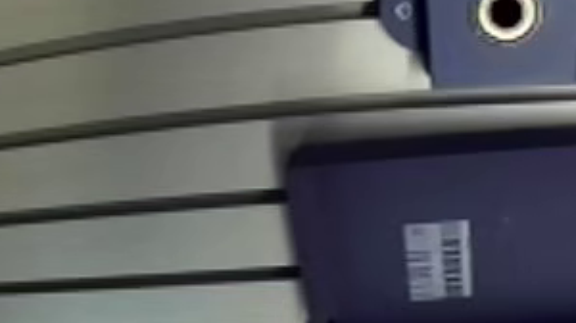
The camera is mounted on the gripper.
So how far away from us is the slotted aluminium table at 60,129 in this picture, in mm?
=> I'd estimate 419 millimetres.
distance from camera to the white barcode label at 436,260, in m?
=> Looks like 0.410 metres.
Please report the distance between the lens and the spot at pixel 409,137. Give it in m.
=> Somewhere near 0.389 metres.
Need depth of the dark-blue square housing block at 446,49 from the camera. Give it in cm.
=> Somewhere near 34.3 centimetres.
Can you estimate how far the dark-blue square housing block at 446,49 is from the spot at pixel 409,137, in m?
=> Best guess: 0.063 metres.
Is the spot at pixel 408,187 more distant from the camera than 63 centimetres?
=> No.
